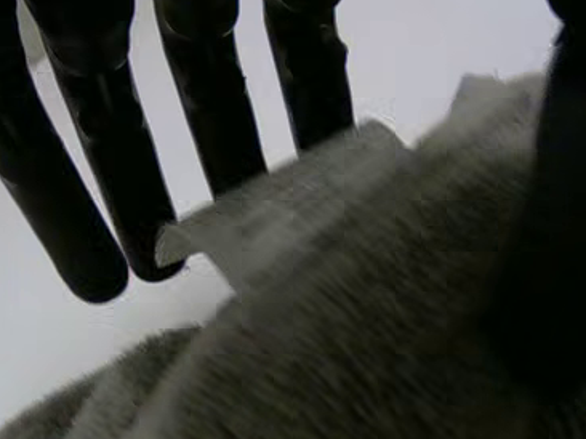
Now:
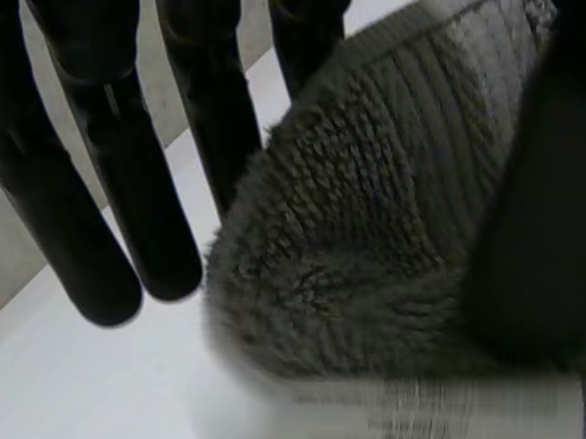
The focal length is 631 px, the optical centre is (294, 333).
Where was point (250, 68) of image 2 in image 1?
[33, 67]
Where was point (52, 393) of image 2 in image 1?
out of view
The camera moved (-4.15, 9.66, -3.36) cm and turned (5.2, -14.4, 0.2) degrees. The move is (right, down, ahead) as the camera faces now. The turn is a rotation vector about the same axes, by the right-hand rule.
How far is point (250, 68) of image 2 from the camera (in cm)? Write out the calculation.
In image 1: (33, 67)
Lens distortion: small
Without the rotation = (33, 67) rotated by (-5.2, 14.4, -0.2) degrees = (209, 148)
Disparity in y = 148 − 68 = 80 px
Pixels from centre = 148 − 333 = -185 px
Depth = (focal length × move down − pixels from centre × move ahead) ÷ disparity = (631 × 9.66 − (-185) × (-3.36)) ÷ 80 = (6095.46 − 621.6) ÷ 80 = 5473.86 ÷ 80 = 68.4 cm
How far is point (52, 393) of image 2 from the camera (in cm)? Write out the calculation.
In image 1: out of view, so can't triangulate
Depth ≈ 39.9 cm
